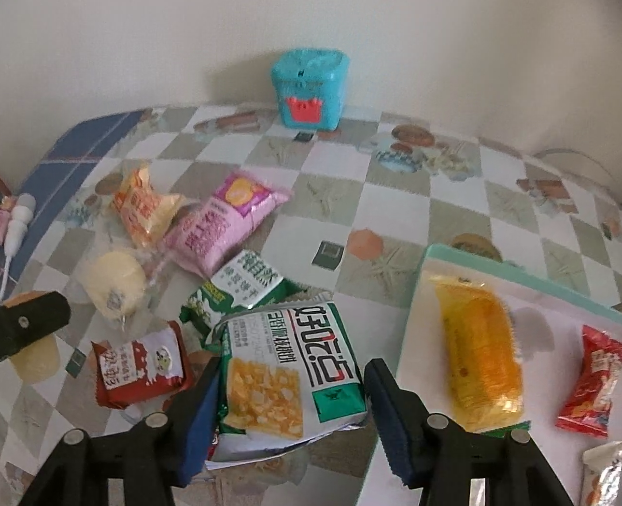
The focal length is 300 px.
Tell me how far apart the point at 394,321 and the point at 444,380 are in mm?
56

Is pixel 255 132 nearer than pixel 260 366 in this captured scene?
No

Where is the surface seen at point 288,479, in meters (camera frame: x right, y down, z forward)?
(-0.012, 0.139, 0.144)

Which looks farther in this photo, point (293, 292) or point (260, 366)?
point (293, 292)

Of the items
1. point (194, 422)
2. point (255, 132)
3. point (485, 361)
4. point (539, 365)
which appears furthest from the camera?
point (255, 132)

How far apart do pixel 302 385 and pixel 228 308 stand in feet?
0.337

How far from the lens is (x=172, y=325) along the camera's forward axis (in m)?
0.189

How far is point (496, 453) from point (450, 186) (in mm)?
273

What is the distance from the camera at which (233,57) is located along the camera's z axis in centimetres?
34.6

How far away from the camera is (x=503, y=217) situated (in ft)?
0.848

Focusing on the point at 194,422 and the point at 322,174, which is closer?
the point at 194,422

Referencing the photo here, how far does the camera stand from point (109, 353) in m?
0.170

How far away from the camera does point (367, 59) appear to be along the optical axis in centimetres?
31.2

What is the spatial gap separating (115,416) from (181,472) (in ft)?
0.566

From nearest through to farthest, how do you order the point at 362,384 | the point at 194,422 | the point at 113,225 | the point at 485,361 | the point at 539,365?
1. the point at 194,422
2. the point at 362,384
3. the point at 485,361
4. the point at 539,365
5. the point at 113,225

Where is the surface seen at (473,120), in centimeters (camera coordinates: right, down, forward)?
(21.8, -18.2, 32.6)

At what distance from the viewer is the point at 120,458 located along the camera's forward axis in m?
0.053

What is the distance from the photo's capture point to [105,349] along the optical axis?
0.595 feet

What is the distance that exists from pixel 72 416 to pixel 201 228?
19.7 centimetres

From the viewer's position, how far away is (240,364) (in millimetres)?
101

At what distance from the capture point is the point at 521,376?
0.137 meters

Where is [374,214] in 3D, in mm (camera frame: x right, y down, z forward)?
(57, -34, 260)

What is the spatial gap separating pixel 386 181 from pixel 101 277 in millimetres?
270
